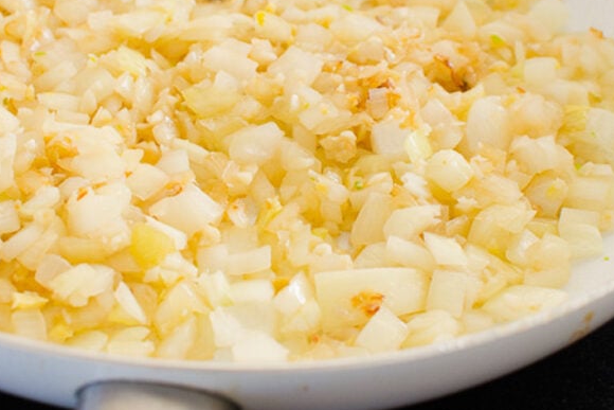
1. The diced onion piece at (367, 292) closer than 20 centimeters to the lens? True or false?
False
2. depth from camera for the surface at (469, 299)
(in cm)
35.9
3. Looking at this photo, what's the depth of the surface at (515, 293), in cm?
36.0
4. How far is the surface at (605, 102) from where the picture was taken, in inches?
16.3
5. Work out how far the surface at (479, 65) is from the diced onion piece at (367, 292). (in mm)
95
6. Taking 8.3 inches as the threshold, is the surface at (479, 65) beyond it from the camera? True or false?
True
